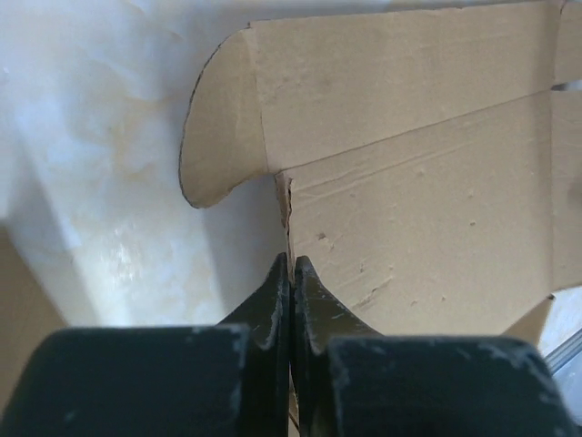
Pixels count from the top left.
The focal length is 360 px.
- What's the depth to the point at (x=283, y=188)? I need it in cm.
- About 16.9 cm.
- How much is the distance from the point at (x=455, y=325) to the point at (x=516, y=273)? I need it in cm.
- I'd say 8.1 cm.
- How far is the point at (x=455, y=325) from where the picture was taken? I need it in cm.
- 25.7 cm, roughly.
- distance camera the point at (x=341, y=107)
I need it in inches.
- Looks like 7.0 in.
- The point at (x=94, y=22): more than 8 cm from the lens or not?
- Yes.
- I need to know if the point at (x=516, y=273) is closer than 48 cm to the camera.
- Yes.
